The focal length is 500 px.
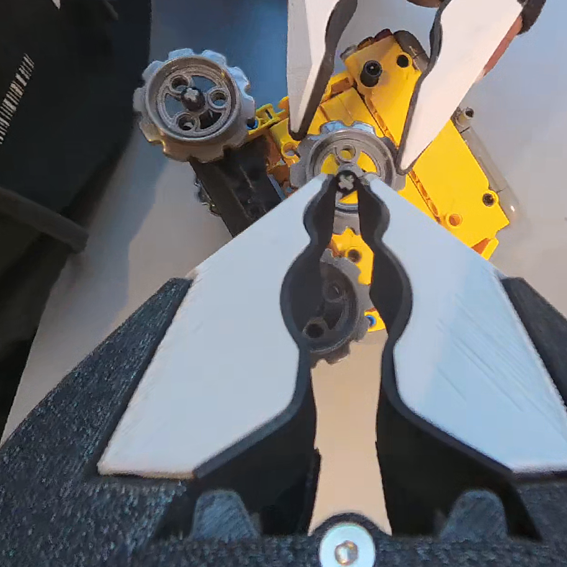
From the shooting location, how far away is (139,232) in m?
0.335

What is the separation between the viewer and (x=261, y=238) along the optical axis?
107 millimetres

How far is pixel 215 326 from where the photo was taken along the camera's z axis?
88 millimetres

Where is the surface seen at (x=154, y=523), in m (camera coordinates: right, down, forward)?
(-0.014, 0.027, 0.064)

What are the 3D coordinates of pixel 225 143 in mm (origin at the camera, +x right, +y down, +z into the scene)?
(-20, -51, 179)

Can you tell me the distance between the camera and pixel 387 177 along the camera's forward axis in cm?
16.2

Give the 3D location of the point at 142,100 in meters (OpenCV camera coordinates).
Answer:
(-0.047, -0.064, 0.174)

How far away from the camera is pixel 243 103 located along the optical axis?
0.177 meters

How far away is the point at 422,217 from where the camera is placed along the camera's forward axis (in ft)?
0.357

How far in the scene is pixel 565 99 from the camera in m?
0.266

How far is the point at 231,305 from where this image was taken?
9.1 cm

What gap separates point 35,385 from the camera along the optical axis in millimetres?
337
